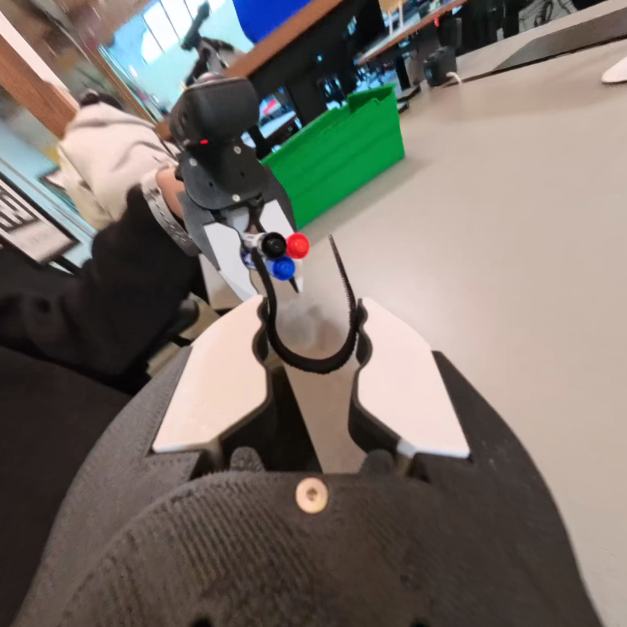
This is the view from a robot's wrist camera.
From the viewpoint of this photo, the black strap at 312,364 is 0.134 meters away.
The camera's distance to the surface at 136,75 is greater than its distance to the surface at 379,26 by 3.753 meters.
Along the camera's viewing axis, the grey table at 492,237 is 0.236 meters out.
